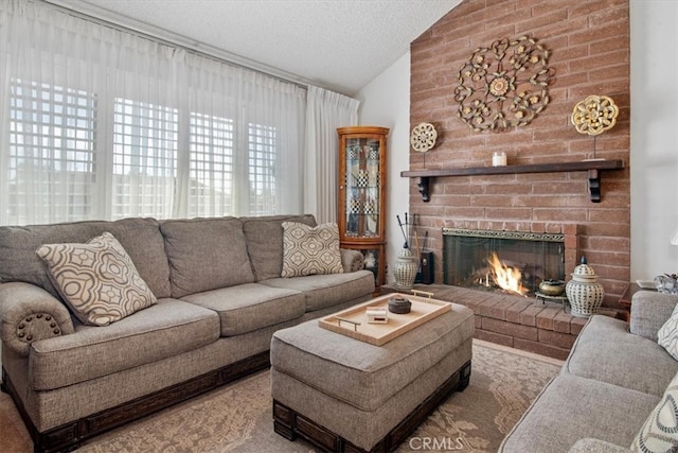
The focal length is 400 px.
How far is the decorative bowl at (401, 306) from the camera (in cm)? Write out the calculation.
Endpoints: (387, 305), (412, 305)
Physical size: about 13.1 cm
Size in the image = 412 - 387 = 25 px
Depth = focal length * physical size / size in the image = 400 * 13.1 / 25 = 209.6 cm
